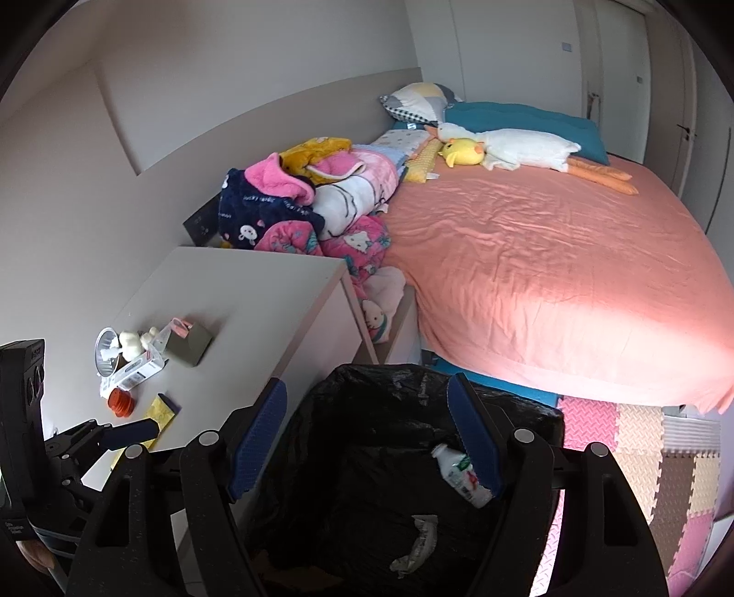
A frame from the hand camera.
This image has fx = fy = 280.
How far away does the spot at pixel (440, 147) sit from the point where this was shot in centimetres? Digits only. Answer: 128.7
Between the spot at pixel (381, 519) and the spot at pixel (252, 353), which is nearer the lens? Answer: spot at pixel (252, 353)
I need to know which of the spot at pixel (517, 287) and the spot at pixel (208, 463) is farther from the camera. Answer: spot at pixel (517, 287)
